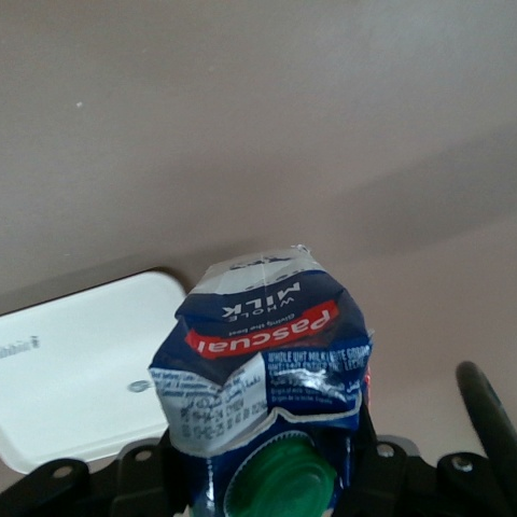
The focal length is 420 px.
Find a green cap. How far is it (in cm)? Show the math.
Pixel: (285, 479)
Edges: (236, 474), (335, 474)
Span in the image = 335 - 236 = 99 px
Real span ~ 2.6 cm
Distance from the camera = focal length * real span / span in the image = 420 * 2.6 / 99 = 11.0 cm
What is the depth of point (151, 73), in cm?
39.5
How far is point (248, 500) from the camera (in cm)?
10.6
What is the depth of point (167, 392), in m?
0.105
